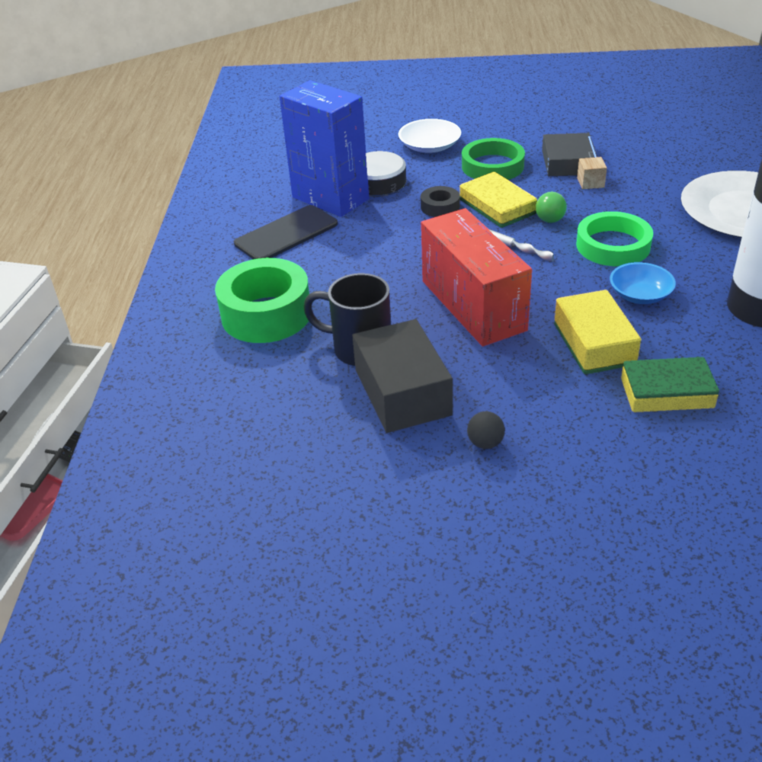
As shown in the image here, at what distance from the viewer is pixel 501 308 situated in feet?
3.54

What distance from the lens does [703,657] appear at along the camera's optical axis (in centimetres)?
77.9

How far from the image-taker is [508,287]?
1064 millimetres

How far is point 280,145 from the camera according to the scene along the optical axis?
1.53 m

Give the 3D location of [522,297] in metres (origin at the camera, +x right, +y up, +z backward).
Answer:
(0.166, 0.098, -1.084)

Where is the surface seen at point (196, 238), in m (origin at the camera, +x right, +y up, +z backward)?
(-0.264, 0.204, -1.321)

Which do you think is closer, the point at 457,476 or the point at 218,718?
the point at 218,718

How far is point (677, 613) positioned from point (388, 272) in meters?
0.60

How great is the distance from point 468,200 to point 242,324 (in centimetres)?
42.0

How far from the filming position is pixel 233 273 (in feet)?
3.82

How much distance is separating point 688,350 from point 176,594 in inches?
25.17

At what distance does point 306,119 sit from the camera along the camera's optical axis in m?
1.28

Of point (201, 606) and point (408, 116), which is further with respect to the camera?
point (408, 116)

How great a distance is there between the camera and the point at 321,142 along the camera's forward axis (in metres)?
1.28

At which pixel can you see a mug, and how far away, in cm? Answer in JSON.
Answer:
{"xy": [351, 318], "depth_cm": 104.3}

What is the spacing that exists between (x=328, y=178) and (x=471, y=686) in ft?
2.58

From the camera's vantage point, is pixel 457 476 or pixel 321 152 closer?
pixel 457 476

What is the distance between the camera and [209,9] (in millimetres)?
4031
